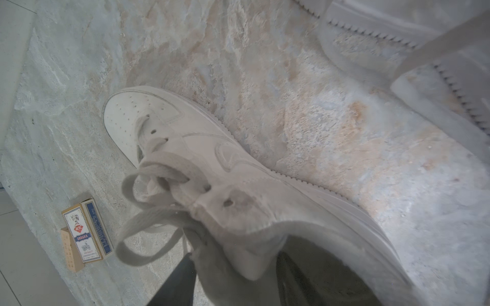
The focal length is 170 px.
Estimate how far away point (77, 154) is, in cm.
25.1
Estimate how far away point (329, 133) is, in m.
0.14
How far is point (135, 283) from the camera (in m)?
0.26
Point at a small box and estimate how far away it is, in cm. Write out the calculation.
Location: (75, 265)
Opposite edges: (60, 230), (78, 271)
Size in the image = √((78 − 60)² + (271 − 230)²) = 45 px
Physical size ≈ 7.3 cm
Distance = focal length × physical size ÷ size in the image = 170 × 7.3 ÷ 45 = 27.6 cm
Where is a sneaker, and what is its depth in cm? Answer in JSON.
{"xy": [381, 39], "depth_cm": 12.0}
